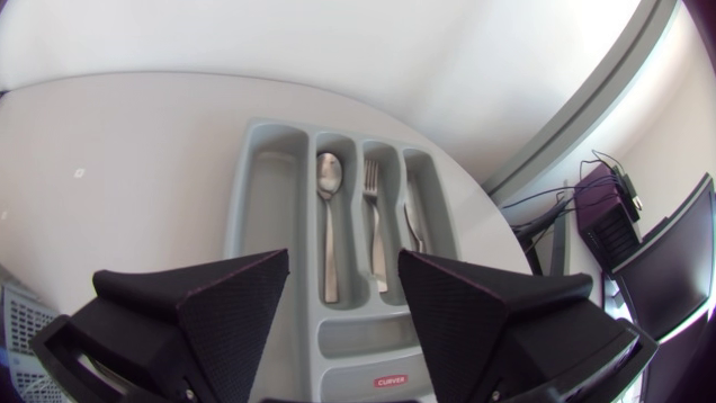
pixel (152, 124) camera depth - 294 mm
camera range to pixel (516, 177) - 451 mm
pixel (399, 206) farther than pixel (282, 377) by - 139 mm
lens-to-pixel (307, 336) distance - 212 mm
farther one between pixel (266, 396) and pixel (405, 208) - Pixel (405, 208)
